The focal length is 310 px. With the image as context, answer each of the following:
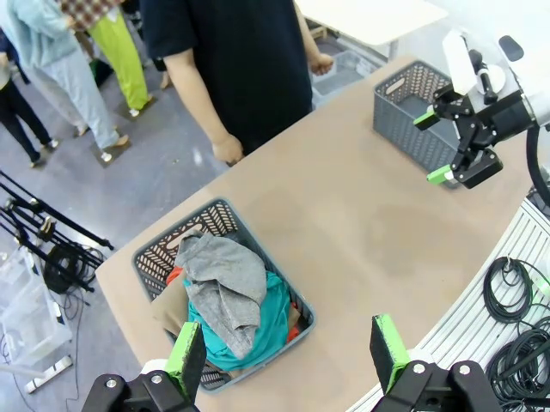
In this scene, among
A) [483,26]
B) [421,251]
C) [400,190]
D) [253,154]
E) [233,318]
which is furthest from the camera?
[483,26]

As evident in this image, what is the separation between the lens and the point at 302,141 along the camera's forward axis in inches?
30.74

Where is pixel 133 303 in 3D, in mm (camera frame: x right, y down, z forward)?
(-332, 187, 636)

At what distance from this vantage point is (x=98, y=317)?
5.036 ft

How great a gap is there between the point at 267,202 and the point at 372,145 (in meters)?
0.308

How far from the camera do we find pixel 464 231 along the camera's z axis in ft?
2.050

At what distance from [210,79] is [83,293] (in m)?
1.562

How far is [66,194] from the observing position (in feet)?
6.448

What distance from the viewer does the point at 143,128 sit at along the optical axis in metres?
2.142

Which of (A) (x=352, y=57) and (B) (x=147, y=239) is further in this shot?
(A) (x=352, y=57)

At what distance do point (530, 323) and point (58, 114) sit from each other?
3.708 m

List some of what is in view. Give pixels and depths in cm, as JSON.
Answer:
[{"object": "grey cloth garment", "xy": [225, 278], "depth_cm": 45.9}]

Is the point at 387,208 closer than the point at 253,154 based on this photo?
Yes

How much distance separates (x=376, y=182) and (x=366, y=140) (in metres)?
0.131

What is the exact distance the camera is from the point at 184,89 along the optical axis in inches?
27.44

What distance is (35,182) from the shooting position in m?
2.082

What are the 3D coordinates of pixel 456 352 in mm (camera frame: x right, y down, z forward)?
(438, 324, 635)

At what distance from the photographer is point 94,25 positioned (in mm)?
1505
